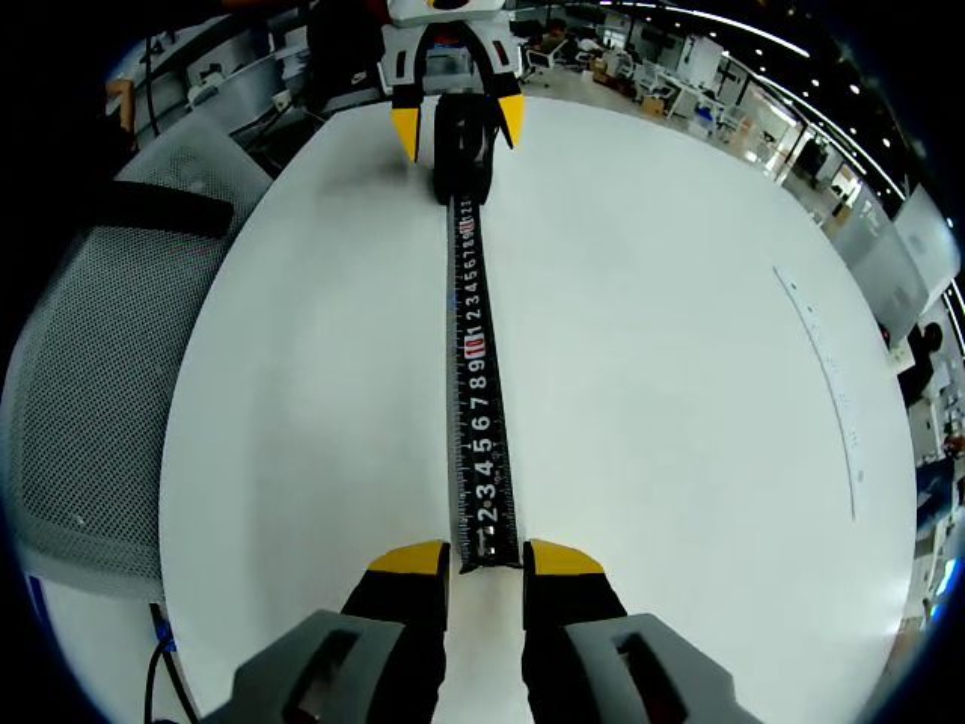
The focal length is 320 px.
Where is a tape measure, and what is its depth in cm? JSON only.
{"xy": [487, 536], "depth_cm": 11.7}
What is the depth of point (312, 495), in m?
0.132
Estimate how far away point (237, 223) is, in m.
0.241
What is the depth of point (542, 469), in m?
0.143
